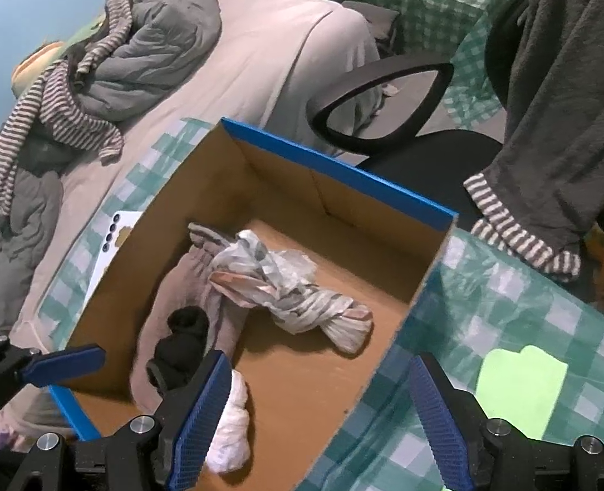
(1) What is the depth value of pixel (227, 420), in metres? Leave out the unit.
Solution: 0.259
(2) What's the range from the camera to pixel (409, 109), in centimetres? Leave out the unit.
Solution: 126.9
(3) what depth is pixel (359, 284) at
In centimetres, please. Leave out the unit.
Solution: 31.4
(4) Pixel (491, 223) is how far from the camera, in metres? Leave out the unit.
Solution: 0.515
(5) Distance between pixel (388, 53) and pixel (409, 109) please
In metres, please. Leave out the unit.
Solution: 0.275
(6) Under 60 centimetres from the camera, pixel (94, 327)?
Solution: yes
